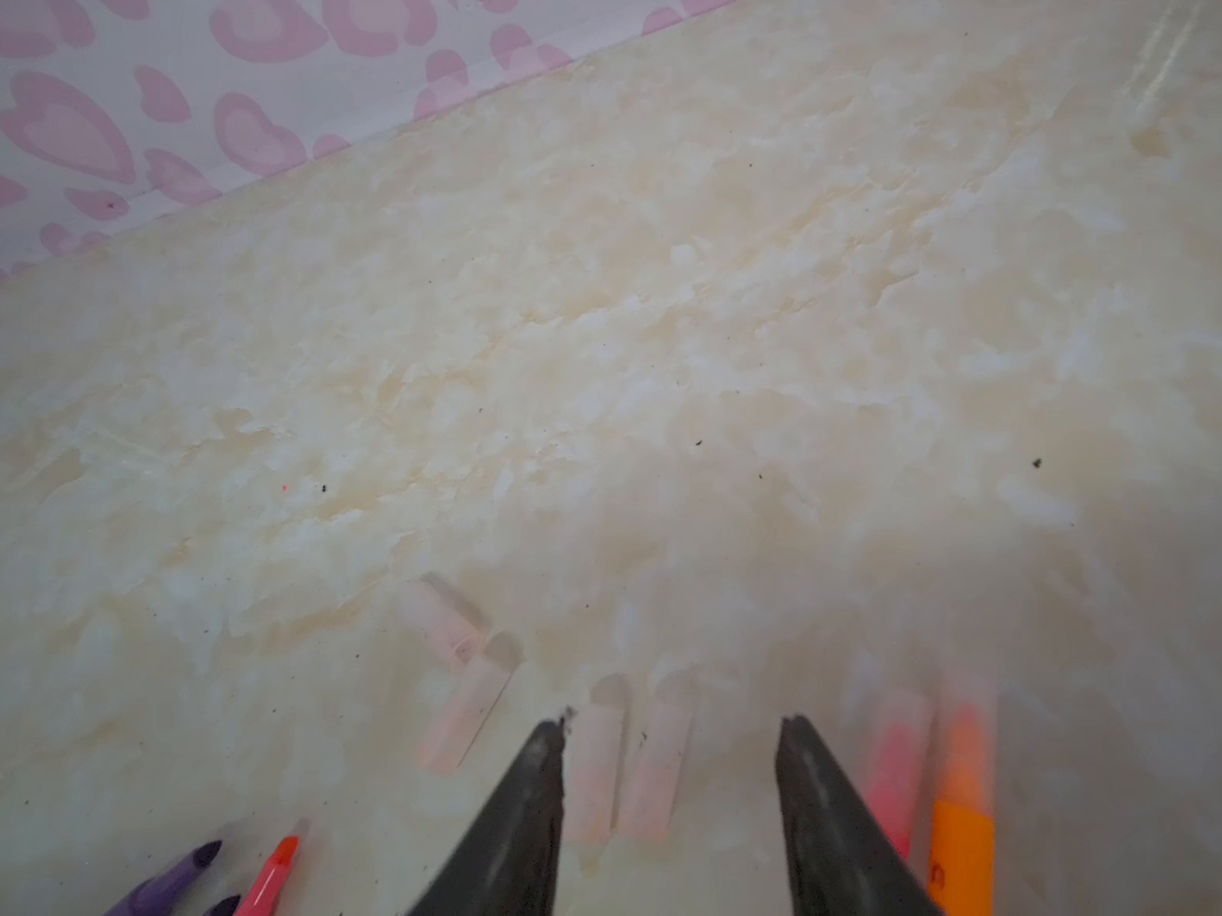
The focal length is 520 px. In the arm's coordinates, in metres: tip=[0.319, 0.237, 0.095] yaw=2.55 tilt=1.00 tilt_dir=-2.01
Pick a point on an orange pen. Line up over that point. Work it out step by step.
Orange pen: at (960, 868)
Going straight down, the gripper lands at: (727, 756)
Offset right in the picture ~ 0.061 m
Offset up in the picture ~ -0.025 m
Picture right, in the arm's axes = (cos(yaw), sin(yaw)) = (cos(2.55), sin(2.55)) = (-0.830, 0.558)
Picture up, in the arm's axes = (-sin(yaw), cos(yaw)) = (-0.558, -0.830)
Move = offset right * picture right + offset up * picture up = 0.061 * (-0.830, 0.558) + (-0.025) * (-0.558, -0.830) = (-0.037, 0.055) m
New position = tip + move = (0.319, 0.237) + (-0.037, 0.055) = (0.282, 0.292) m
Distance to move = sqrt((-0.037)**2 + 0.055**2) = 0.066 m
Lined up before moving (within 0.02 m)? 0.066 >= 0.02, so no
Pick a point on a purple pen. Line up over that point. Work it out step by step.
Purple pen: at (180, 878)
Going straight down, the gripper lands at: (727, 756)
Offset right in the picture ~ -0.189 m
Offset up in the picture ~ -0.032 m
Picture right, in the arm's axes = (cos(yaw), sin(yaw)) = (cos(2.55), sin(2.55)) = (-0.830, 0.558)
Picture up, in the arm's axes = (-sin(yaw), cos(yaw)) = (-0.558, -0.830)
Move = offset right * picture right + offset up * picture up = -0.189 * (-0.830, 0.558) + (-0.032) * (-0.558, -0.830) = (0.175, -0.079) m
New position = tip + move = (0.319, 0.237) + (0.175, -0.079) = (0.494, 0.158) m
Distance to move = sqrt(0.175**2 + (-0.079)**2) = 0.192 m
Lined up before moving (within 0.02 m)? 0.192 >= 0.02, so no
